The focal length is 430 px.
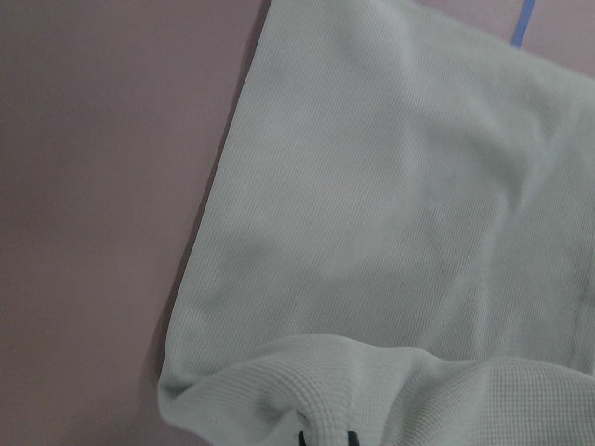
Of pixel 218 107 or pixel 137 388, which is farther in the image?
pixel 218 107

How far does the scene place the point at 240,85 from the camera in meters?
0.291

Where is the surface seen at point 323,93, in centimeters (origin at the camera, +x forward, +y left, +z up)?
(30.2, -1.8, 9.2)

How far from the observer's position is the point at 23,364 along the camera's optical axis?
24.6 cm

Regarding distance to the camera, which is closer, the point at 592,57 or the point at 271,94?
the point at 271,94

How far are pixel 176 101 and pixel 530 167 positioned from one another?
0.898ft

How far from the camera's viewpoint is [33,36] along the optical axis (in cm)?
26.0

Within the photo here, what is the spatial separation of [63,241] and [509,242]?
1.022 ft

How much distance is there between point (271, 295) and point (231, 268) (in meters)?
0.032

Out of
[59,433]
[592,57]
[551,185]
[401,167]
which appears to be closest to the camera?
[59,433]

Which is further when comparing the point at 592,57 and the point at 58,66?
the point at 592,57

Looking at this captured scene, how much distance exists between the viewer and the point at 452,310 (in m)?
0.314

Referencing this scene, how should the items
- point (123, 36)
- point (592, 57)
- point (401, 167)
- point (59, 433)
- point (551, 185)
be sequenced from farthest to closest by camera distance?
point (592, 57), point (551, 185), point (401, 167), point (123, 36), point (59, 433)

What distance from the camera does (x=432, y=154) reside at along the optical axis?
1.059 ft

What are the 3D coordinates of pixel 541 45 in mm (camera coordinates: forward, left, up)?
(358, -203, 150)

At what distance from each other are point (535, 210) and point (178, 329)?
0.927ft

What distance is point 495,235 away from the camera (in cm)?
33.1

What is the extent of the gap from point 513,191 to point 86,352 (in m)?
0.321

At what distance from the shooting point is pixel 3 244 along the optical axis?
0.248 metres

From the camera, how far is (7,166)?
25.1 cm

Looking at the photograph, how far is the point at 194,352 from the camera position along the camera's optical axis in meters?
0.266

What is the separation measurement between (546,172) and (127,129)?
0.317 m

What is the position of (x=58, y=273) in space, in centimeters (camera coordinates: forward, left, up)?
(25.3, 14.1, -2.8)
